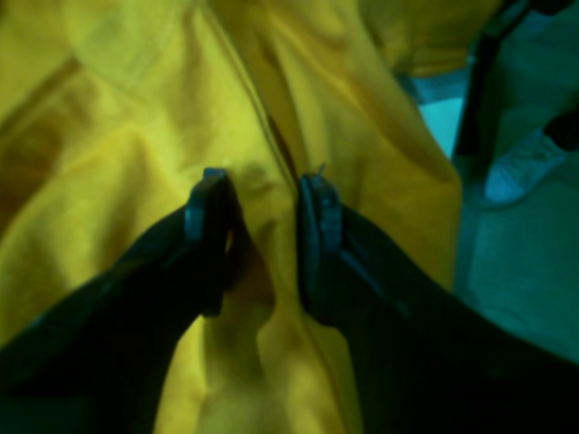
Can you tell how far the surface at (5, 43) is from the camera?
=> 126 mm
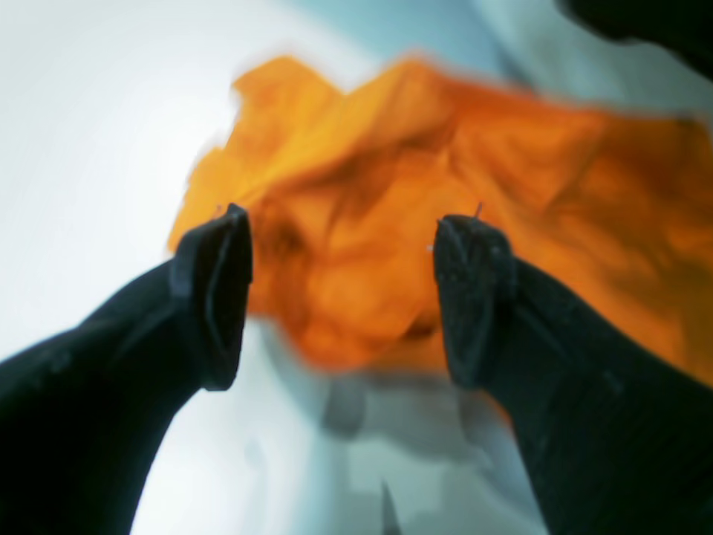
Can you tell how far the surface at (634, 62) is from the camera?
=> 374 mm
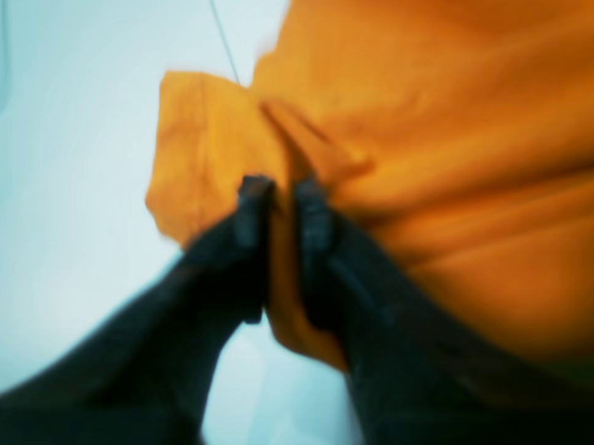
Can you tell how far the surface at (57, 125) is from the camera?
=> 295 mm
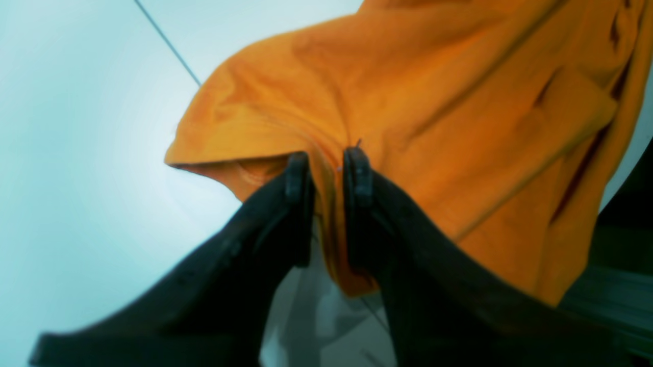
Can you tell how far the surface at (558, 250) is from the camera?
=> 186 mm
